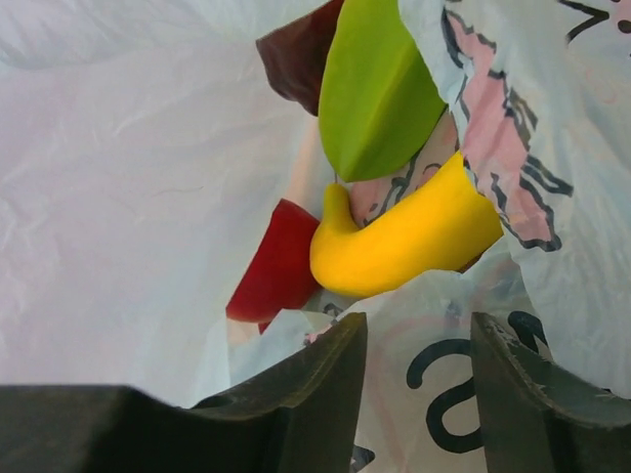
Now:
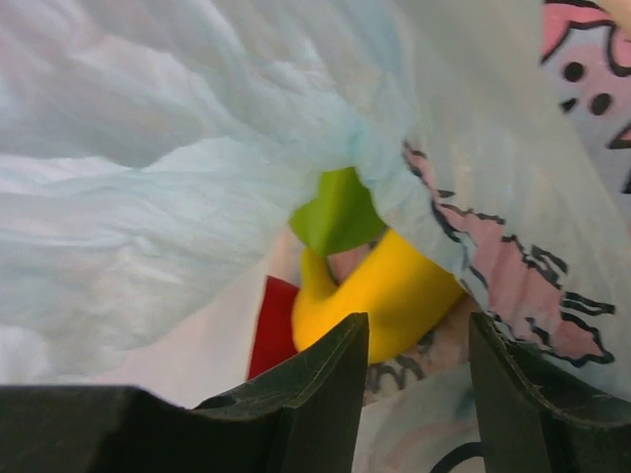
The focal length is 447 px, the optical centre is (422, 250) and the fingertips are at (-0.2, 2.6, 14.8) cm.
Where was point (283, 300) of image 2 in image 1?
[299, 228]
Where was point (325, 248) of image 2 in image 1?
[351, 173]
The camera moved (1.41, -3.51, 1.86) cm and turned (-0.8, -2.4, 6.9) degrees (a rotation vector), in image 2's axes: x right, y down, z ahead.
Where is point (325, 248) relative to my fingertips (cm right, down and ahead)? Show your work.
Match in image 1: (351, 173)
Lens distortion: small
Without the rotation = (351, 173) rotated by (0.8, 2.4, -6.9) degrees = (361, 175)
Parallax in y = 175 − 248 = -73 px
Pixels from centre = 175 − 250 = -75 px
Depth = (focal length × move down − pixels from centre × move ahead) ÷ parallax = (447 × (-3.51) − (-75) × 1.86) ÷ (-73) = (-1568.97 − (-139.5)) ÷ (-73) = -1429.47 ÷ (-73) = 19.6 cm
Right of the camera = (x − centre x) × depth ÷ focal length = (325 − 422) × 19.6 ÷ 447 = -4.3 cm
Down from the camera = (y − centre y) × depth ÷ focal length = (248 − 250) × 19.6 ÷ 447 = -0.1 cm
From the fingertips = (right, down, depth) − fingertips = (-4.3, -0.1, 19.6) − (-0.2, 2.6, 14.8) = (-4.1, -2.7, 4.8) cm
If I closed now, would that point be between the fingertips? no
